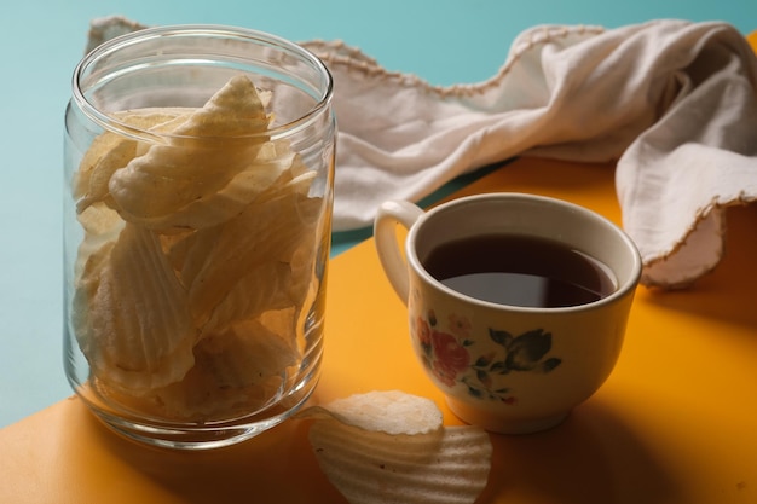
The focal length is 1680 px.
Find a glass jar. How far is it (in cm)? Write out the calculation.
Position in the image: (195, 232)
Endpoints: (188, 446), (206, 25)
Size in pixels = √((206 - 188)² + (446 - 25)²) = 421 px
True size ≈ 13.8 cm
Distance = focal length · true size / size in pixels = 1680 · 13.8 / 421 = 55.1 cm
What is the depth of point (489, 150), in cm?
76.3
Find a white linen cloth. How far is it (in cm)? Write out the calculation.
Position in the image: (564, 115)
Endpoints: (90, 42), (752, 139)
Size in pixels = √((752 - 90)² + (139 - 42)²) = 669 px
True size ≈ 30.8 cm
Distance = focal length · true size / size in pixels = 1680 · 30.8 / 669 = 77.3 cm
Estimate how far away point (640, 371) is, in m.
0.628
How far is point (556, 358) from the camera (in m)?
0.553
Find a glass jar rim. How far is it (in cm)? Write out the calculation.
Position in the image: (200, 32)
Endpoints: (74, 75), (330, 75)
Size in pixels = 330 - 74 = 256 px
True size ≈ 8.7 cm
Distance = focal length · true size / size in pixels = 1680 · 8.7 / 256 = 57.1 cm
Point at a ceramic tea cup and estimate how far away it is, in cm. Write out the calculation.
Position in the image: (512, 302)
Endpoints: (381, 206), (608, 375)
Size in pixels = √((608 - 381)² + (375 - 206)²) = 283 px
True size ≈ 9.7 cm
Distance = focal length · true size / size in pixels = 1680 · 9.7 / 283 = 57.6 cm
